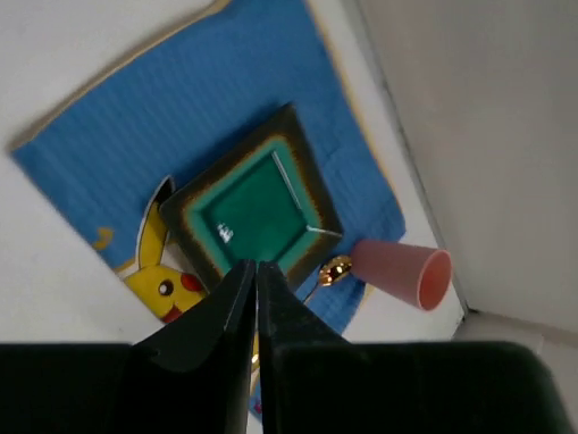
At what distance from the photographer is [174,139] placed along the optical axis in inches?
17.24

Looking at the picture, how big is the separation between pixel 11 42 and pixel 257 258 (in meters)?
0.32

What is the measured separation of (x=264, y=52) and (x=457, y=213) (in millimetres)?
502

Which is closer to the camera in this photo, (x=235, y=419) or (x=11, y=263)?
(x=235, y=419)

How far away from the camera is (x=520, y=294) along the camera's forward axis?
900 mm

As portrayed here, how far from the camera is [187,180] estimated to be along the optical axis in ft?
1.50

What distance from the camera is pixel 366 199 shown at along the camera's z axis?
0.65 metres

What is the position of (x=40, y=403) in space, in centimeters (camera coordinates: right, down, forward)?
(-1.8, 1.3, 3.1)

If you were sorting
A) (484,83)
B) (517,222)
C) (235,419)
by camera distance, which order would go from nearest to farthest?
(235,419)
(484,83)
(517,222)

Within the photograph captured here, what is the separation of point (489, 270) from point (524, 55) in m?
0.48

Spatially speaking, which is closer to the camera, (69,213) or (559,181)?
(69,213)

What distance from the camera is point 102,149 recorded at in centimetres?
38.8

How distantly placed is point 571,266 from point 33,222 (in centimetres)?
80.5

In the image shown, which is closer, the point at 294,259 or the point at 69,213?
the point at 69,213

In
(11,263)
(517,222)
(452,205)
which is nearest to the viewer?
(11,263)

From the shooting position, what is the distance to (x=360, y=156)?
62.5 cm

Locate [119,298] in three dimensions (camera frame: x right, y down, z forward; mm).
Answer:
(-164, 79, 423)

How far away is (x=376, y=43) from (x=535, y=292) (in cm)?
57.6

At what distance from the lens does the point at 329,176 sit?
591 millimetres

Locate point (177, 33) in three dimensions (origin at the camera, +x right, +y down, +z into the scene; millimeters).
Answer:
(-104, -171, 411)

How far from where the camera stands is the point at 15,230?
35.2 cm

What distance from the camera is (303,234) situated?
1.889 ft

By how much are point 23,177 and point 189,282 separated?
0.633ft
